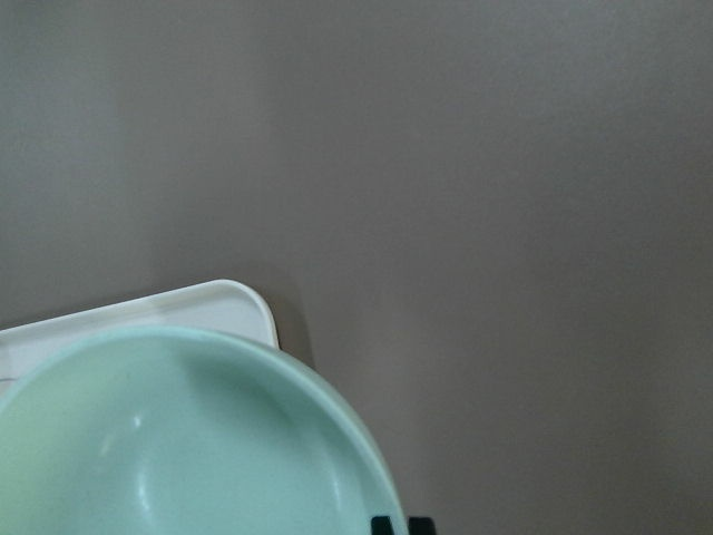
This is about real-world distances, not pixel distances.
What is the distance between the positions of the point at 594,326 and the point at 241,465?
176 mm

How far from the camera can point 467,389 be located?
0.273 metres

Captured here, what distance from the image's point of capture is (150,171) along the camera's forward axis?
0.350m

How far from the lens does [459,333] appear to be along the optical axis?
0.903 ft

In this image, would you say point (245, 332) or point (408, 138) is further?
point (245, 332)

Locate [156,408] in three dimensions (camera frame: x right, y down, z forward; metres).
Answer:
(-0.078, 0.055, 0.200)

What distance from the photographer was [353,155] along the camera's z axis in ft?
0.982

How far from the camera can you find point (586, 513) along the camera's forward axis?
9.86 inches

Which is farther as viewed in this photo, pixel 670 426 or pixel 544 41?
pixel 544 41

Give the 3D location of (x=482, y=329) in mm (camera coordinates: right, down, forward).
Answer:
(66, 33, 271)

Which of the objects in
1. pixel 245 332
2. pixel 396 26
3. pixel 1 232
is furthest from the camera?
pixel 1 232

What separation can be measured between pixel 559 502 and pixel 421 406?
0.081 metres

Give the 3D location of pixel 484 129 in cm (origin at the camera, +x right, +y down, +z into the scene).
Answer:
(6.7, -7.2, 27.4)

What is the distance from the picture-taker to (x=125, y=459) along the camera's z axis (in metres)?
0.198

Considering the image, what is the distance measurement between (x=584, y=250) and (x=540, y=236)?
21 mm

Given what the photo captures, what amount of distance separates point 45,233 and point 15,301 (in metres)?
0.059

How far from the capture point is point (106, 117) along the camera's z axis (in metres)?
0.366

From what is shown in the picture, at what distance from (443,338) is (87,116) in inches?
11.75

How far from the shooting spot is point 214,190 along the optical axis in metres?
0.332

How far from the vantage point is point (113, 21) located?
36.6cm

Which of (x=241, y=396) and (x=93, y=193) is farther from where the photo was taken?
(x=93, y=193)

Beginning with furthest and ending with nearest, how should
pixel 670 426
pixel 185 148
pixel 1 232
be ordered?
pixel 1 232, pixel 185 148, pixel 670 426
